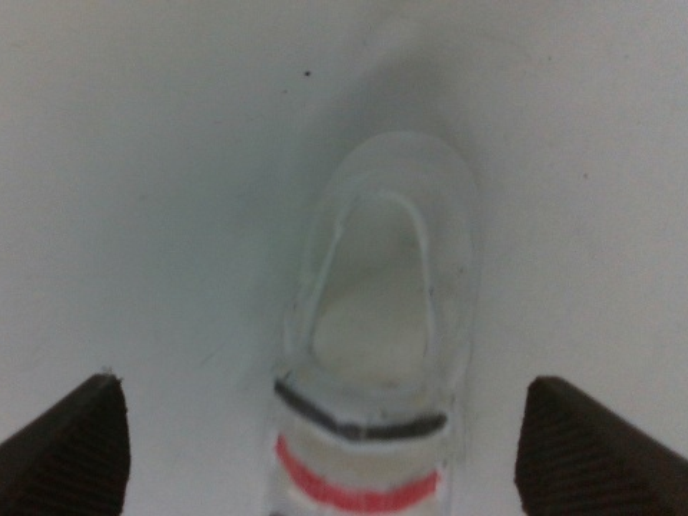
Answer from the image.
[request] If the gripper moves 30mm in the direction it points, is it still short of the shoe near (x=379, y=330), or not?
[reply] Yep
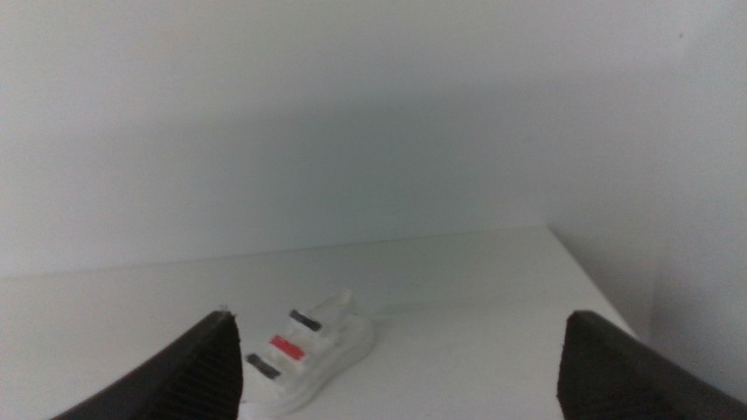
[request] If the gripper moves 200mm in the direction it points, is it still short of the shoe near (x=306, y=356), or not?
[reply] Yep
